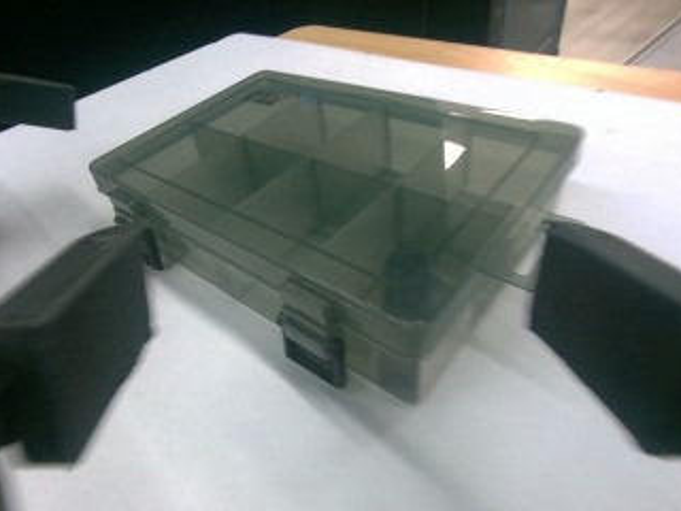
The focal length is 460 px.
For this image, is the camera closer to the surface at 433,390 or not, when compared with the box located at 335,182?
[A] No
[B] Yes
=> [B]
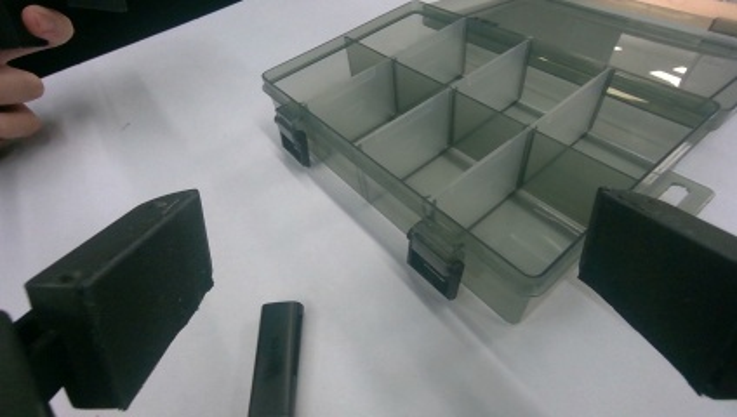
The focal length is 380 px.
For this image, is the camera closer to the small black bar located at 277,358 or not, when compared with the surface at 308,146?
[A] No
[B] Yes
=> [B]
